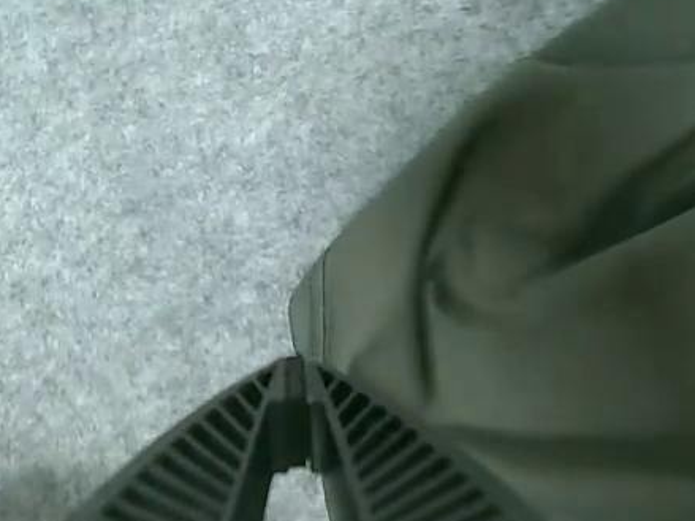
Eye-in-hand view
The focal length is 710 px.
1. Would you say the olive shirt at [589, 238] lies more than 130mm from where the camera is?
Yep.
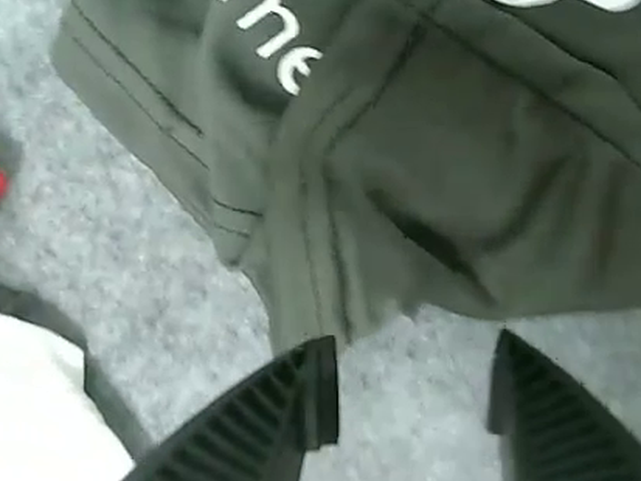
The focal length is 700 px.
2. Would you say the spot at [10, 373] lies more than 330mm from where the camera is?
Nope.
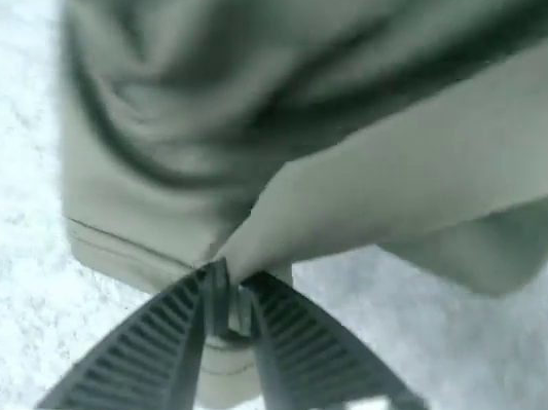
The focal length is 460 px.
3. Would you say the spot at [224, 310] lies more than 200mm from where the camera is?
Nope.
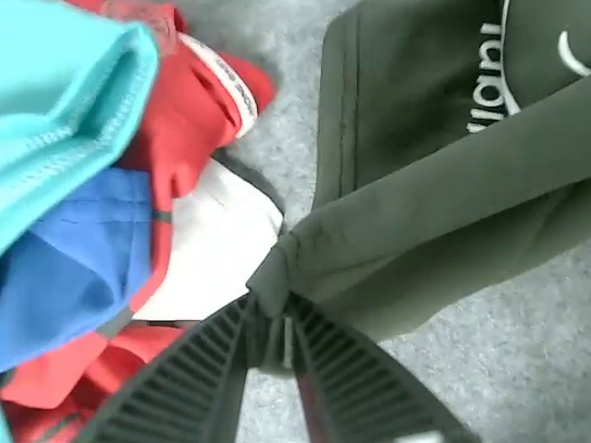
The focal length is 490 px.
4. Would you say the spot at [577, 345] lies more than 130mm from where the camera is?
Yep.
